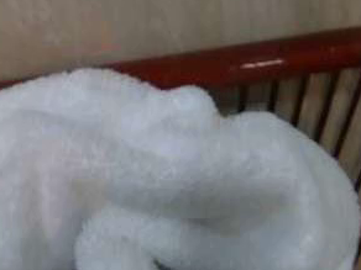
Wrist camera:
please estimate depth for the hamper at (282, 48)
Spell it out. Twenty-one centimetres
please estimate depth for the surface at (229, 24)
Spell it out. Twenty-one centimetres
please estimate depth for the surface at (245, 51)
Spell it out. Twenty-one centimetres
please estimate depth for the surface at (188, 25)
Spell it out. Twenty-one centimetres
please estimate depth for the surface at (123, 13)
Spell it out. Twenty centimetres
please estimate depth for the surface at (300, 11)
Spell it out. Twenty-one centimetres
